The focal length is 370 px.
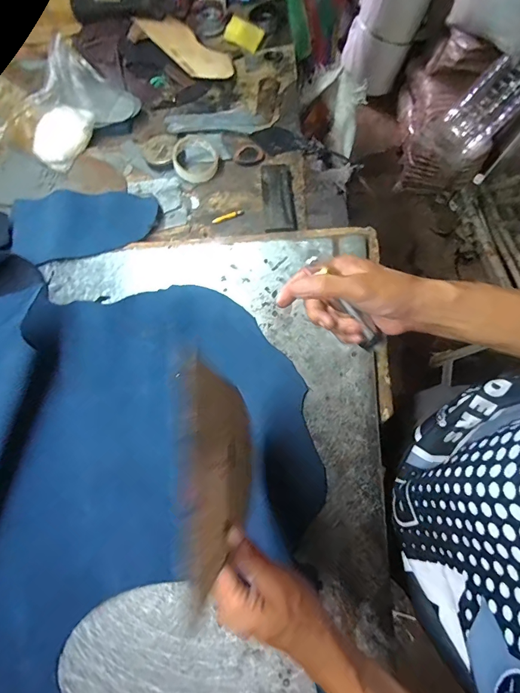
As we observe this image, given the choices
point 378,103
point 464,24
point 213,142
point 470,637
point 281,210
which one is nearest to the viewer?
point 470,637

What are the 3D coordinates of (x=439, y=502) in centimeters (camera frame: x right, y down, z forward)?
(16.8, 14.6, 35.1)

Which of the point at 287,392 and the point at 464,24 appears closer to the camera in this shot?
the point at 287,392

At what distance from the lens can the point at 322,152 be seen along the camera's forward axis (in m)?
1.07

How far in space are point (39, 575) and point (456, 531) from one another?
497 mm

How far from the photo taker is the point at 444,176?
1567 mm

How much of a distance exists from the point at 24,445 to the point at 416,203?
1.78 meters

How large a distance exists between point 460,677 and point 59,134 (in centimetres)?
102.3

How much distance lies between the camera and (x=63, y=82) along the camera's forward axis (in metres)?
0.76

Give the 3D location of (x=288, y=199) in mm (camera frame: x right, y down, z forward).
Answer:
(54, -272, 692)

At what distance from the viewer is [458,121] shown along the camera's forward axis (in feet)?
4.88

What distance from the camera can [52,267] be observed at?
66.7 cm

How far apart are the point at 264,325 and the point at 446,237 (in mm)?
1460

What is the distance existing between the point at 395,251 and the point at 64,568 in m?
1.64

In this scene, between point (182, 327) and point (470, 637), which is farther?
point (182, 327)

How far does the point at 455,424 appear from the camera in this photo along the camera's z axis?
457mm

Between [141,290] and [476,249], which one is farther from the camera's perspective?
[476,249]

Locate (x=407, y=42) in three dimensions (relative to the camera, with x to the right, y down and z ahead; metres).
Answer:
(0.692, -1.424, 1.751)

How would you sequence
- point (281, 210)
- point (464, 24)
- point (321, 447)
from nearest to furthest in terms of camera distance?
point (321, 447) < point (281, 210) < point (464, 24)

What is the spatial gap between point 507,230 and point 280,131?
1.25 metres

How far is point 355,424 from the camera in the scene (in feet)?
1.72

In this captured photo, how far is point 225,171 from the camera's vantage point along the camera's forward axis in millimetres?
739

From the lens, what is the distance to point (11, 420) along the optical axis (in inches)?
20.43
